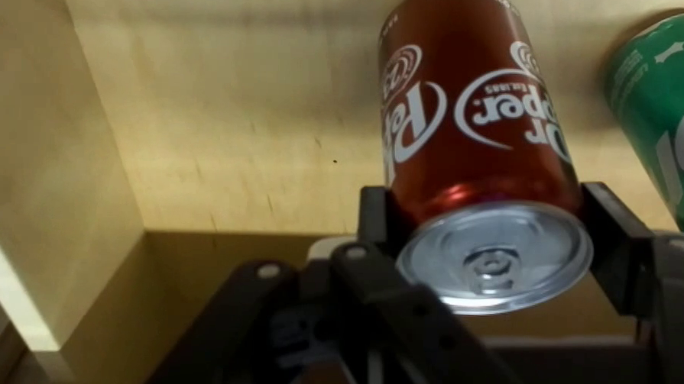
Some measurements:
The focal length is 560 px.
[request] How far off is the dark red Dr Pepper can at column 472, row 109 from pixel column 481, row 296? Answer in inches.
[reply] 2.1
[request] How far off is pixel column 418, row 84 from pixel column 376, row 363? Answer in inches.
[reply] 3.8
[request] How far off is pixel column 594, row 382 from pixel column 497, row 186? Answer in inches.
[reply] 2.4
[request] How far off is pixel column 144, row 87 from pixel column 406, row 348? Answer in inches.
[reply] 8.7
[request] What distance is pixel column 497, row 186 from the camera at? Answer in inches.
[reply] 5.5
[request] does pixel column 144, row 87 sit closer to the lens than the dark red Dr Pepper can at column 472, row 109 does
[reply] No
